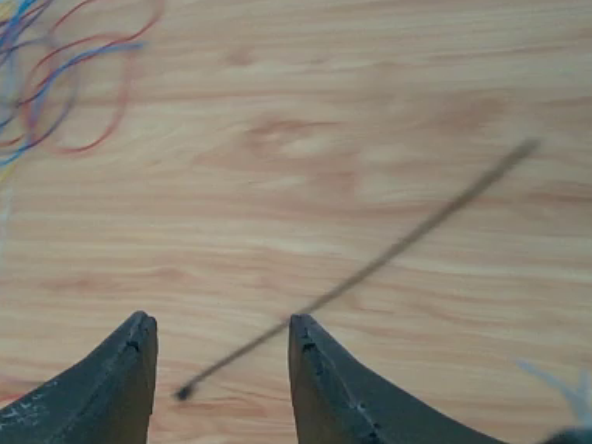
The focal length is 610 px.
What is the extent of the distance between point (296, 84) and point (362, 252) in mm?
130

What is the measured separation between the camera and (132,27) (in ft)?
1.54

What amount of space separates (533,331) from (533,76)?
6.00 inches

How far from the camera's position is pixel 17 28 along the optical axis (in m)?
0.51

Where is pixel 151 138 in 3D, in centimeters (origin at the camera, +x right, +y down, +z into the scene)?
(-10.2, -5.9, 42.0)

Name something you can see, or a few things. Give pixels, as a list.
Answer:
- zip tie [401, 241]

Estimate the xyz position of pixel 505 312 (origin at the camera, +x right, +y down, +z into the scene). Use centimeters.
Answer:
(10.6, 4.7, 31.9)

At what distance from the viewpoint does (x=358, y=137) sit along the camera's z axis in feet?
1.25

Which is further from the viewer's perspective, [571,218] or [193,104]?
[193,104]

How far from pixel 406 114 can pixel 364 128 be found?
0.086 ft

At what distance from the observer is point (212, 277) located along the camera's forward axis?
364 millimetres

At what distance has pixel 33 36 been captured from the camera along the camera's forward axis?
1.627ft

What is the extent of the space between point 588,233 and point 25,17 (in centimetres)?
46.3

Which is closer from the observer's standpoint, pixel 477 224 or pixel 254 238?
pixel 477 224

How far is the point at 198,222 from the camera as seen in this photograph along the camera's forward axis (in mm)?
383

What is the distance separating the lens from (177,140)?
41.4cm

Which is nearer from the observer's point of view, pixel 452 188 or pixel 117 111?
pixel 452 188

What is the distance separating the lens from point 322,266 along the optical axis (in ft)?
1.15
